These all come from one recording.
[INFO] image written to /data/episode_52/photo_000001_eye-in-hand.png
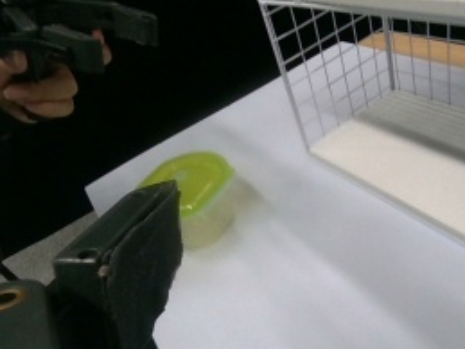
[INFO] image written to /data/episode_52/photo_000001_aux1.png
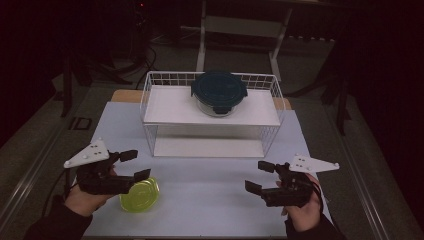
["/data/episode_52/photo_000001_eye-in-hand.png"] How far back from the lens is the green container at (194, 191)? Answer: Roughly 39.5 centimetres.
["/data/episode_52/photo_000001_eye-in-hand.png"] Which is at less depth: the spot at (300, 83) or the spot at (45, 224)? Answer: Should be the spot at (300, 83).
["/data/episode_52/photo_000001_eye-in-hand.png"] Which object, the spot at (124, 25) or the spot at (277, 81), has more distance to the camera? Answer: The spot at (277, 81), I'd say.
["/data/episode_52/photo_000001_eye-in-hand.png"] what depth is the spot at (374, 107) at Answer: The spot at (374, 107) sits about 48.0 centimetres away.
